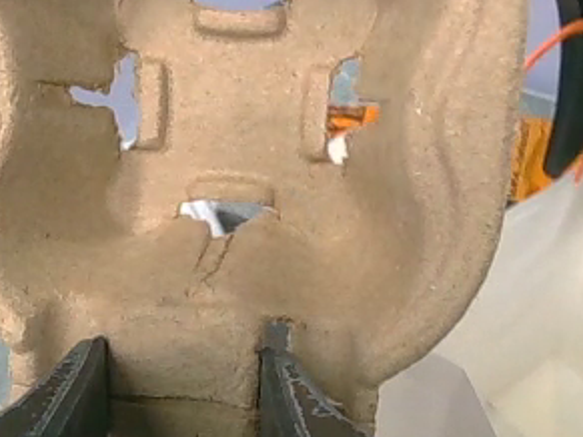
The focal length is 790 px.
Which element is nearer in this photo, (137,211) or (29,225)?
(29,225)

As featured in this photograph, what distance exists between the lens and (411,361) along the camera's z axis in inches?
5.42

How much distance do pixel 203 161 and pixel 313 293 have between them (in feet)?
0.142

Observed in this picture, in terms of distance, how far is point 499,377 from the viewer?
1.981 ft

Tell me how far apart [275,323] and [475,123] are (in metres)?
0.049

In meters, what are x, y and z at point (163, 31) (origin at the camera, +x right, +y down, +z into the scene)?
(-0.028, -0.041, 0.173)

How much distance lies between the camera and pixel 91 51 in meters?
0.165

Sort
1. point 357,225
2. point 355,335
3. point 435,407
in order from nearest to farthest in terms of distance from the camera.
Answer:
point 355,335 → point 357,225 → point 435,407

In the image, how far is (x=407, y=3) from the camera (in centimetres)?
14.8

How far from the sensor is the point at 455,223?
5.23 inches

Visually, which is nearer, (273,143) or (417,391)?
(273,143)

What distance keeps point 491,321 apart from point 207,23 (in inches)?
14.49

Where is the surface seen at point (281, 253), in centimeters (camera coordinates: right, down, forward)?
(-0.2, 0.7, 16.1)

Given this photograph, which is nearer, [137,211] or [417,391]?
[137,211]

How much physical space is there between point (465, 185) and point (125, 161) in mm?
79

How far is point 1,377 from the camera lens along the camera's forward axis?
2.185 feet

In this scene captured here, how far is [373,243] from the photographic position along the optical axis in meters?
0.154

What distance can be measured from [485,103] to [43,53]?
8.3 cm

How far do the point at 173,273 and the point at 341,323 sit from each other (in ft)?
0.118

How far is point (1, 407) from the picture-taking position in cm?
64.7

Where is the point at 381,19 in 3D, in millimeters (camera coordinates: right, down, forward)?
(18, -39, 161)

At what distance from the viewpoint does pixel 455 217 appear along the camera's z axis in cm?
13.3

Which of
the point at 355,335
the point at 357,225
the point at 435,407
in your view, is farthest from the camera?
the point at 435,407
